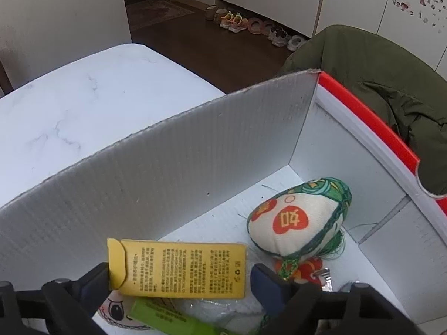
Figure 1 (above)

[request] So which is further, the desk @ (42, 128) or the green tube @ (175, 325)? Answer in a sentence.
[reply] The desk is farther.
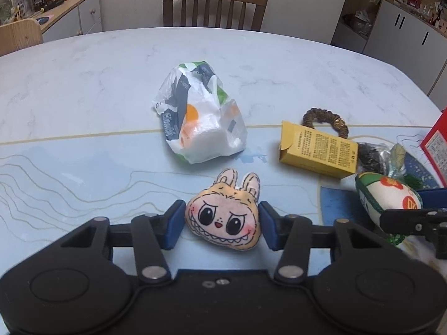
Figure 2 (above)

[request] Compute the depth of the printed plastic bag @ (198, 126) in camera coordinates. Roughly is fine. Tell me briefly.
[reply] 18 centimeters, roughly.
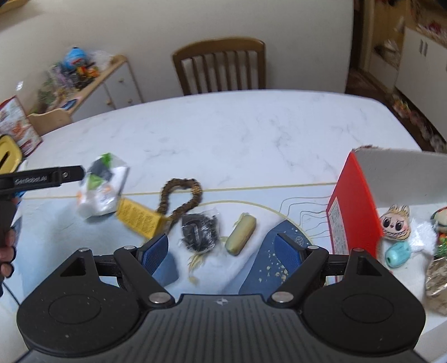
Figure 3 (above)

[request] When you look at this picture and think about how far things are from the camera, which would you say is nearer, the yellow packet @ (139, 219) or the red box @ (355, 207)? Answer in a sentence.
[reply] That's the red box.
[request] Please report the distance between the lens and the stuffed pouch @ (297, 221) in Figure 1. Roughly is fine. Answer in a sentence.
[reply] The stuffed pouch @ (297, 221) in Figure 1 sits about 15 centimeters away.
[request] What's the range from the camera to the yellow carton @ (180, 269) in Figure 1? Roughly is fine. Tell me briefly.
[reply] Around 14 centimeters.
